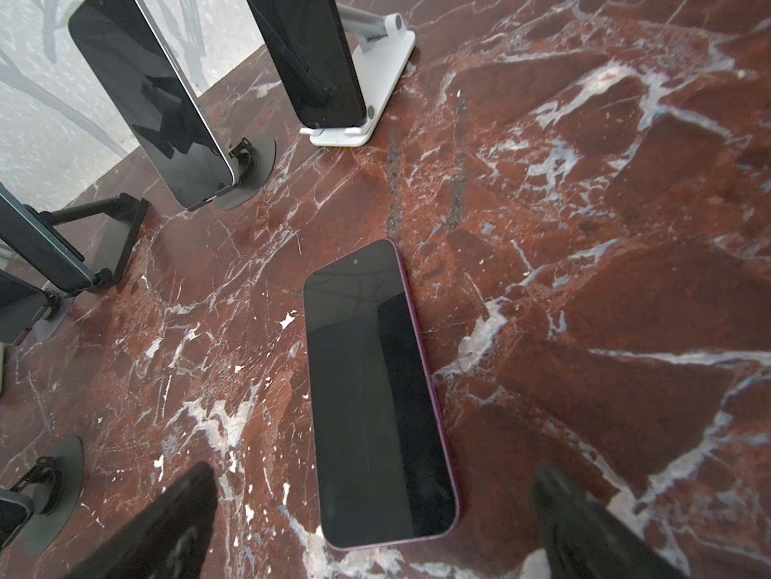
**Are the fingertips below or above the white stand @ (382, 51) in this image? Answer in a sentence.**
In the image, the fingertips are below the white stand @ (382, 51).

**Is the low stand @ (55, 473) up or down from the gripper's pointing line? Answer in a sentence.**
For pointing at the low stand @ (55, 473), the required vertical shift in the gripper frame is down.

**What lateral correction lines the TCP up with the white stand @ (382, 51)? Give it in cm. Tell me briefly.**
1.6 centimeters to the right, roughly.

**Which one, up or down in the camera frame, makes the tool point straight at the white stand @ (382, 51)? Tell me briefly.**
Needs to go up.

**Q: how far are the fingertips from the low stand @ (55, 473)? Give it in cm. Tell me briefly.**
35.6 centimeters in a straight line.

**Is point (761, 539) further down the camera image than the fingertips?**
Yes.

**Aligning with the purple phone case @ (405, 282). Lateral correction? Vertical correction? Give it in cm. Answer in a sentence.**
You'd go 2.3 centimeters to the right and 0.8 centimeters up.

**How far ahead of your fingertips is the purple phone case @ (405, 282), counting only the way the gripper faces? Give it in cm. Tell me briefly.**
10.8 centimeters.

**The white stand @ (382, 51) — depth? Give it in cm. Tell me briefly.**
28.2 centimeters, roughly.

